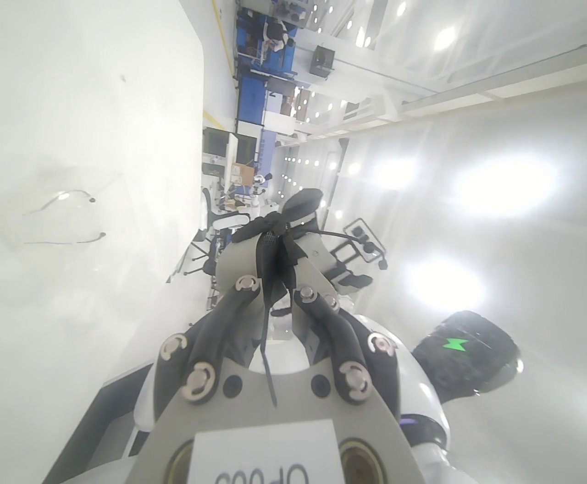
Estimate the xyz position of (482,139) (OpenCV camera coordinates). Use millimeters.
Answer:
(3391, -1711, 3471)

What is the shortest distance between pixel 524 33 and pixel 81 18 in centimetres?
561.3

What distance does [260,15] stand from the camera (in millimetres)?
4008

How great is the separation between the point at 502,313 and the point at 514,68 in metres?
3.762

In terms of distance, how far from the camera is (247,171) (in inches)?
92.15

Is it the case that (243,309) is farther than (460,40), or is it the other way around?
(460,40)

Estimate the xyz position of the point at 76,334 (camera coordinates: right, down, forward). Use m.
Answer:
(-0.244, 0.112, 0.243)

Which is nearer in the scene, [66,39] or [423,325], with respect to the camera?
[66,39]

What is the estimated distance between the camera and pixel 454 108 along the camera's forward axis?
3.888 metres

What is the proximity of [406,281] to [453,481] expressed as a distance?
4.584 meters

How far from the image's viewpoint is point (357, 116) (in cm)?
514.2

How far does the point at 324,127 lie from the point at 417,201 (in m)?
3.648

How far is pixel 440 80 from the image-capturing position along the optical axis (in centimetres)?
400.8

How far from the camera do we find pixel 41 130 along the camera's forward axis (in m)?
0.179

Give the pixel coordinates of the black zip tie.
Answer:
[264, 339]

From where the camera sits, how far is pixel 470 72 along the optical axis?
3630 millimetres

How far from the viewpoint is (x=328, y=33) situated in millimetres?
4794

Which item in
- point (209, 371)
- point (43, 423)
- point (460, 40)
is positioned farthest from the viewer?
point (460, 40)
